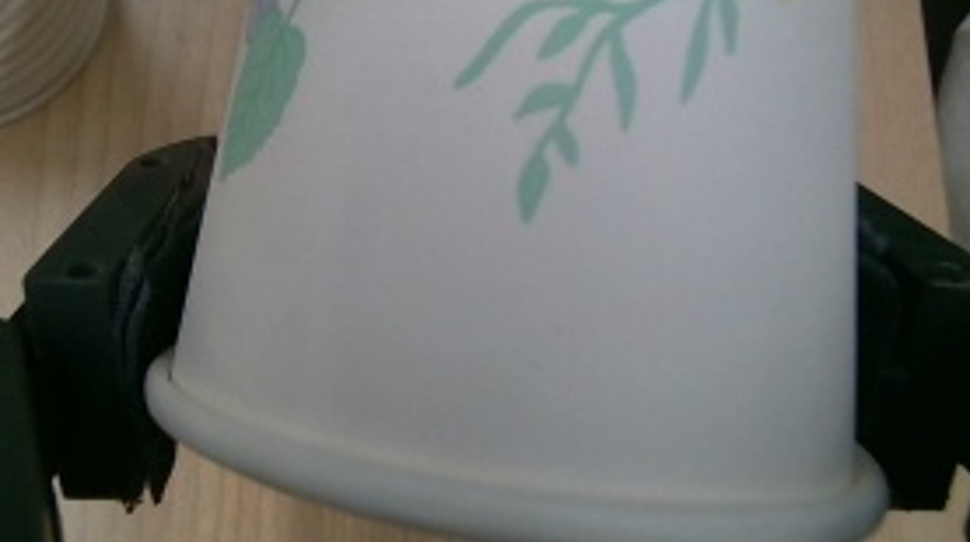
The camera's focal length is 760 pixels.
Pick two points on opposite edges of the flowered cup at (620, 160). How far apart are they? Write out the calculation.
Actual size: about 5.8 cm
Edge pixels: (218, 160), (852, 160)
Size in the image = 852 - 218 = 634 px
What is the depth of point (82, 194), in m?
0.175
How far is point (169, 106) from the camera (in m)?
0.182
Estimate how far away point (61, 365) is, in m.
0.072
